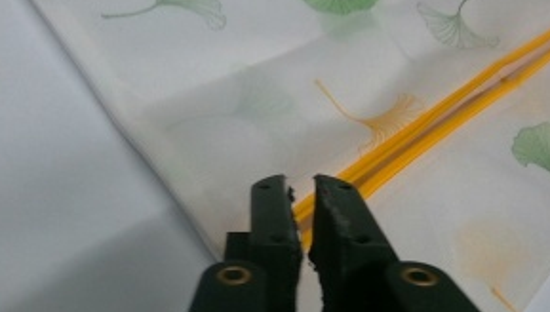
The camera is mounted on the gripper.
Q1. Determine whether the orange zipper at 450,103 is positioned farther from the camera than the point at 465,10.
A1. no

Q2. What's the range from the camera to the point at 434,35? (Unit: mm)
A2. The point at 434,35 sits about 252mm away.

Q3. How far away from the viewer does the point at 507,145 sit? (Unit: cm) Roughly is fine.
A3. Roughly 22cm from the viewpoint.

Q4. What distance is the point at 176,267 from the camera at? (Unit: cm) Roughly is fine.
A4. That's 13cm.

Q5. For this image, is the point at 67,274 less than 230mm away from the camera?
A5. yes

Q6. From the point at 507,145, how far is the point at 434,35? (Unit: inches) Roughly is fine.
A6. About 3in.

